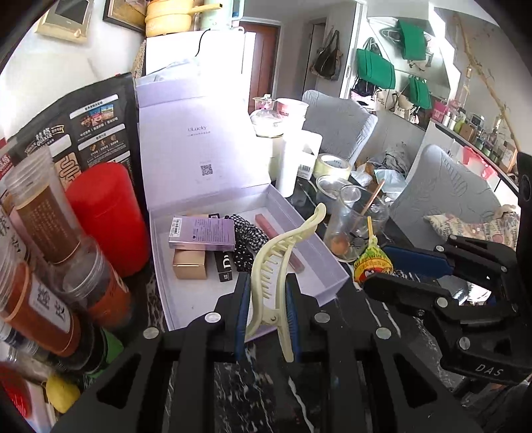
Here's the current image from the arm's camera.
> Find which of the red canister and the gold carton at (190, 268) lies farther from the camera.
The gold carton
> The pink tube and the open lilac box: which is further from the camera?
The pink tube
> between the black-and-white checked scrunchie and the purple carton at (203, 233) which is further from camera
The black-and-white checked scrunchie
